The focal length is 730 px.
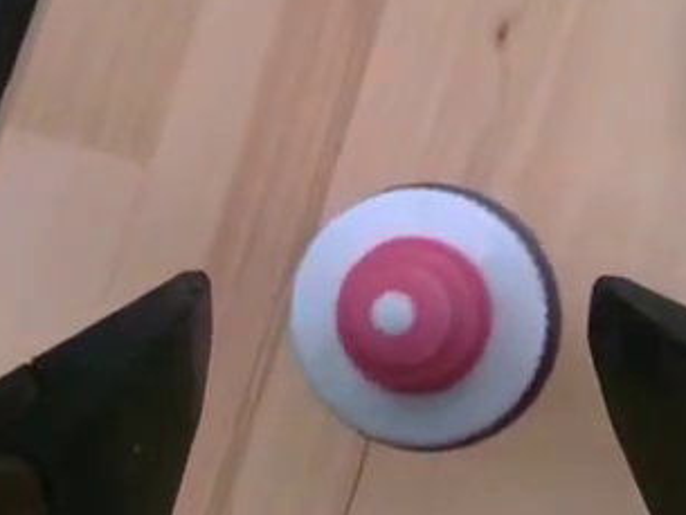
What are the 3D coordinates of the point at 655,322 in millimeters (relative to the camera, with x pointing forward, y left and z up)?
(91, -38, -8)

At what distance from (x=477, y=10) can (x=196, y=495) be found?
0.428ft

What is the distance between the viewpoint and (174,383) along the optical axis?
91 mm

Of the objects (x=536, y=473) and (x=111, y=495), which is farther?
(x=536, y=473)

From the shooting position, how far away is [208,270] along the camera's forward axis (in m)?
0.174

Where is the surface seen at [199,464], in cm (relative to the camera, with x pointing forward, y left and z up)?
(17.0, 3.3, -4.7)

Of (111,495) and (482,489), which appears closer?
(111,495)

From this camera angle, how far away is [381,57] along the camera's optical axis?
0.174 meters

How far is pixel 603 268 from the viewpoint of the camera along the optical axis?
16.3 centimetres

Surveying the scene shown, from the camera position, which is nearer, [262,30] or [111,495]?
[111,495]

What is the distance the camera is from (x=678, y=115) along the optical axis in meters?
0.164

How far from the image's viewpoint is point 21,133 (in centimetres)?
18.5

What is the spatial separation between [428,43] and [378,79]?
0.015 meters

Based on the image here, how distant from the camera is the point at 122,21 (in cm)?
18.5

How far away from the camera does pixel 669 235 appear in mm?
162

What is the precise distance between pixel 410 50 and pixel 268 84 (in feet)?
0.116

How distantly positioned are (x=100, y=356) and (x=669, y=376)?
0.066 meters

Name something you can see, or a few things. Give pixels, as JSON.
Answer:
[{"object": "pink-capped food coloring bottle", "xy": [423, 320]}]
